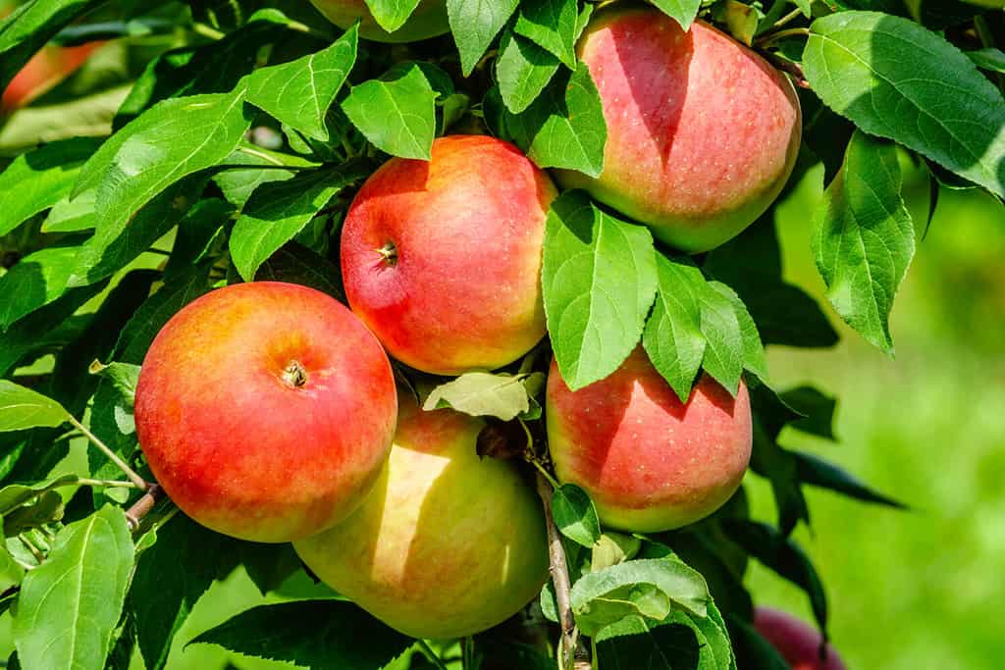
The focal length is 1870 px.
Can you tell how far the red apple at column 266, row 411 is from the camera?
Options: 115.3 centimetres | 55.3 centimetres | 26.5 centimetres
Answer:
55.3 centimetres
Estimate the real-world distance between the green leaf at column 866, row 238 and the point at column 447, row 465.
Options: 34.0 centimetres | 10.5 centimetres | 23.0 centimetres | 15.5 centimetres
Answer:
15.5 centimetres
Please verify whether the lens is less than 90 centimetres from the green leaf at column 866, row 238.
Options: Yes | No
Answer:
Yes
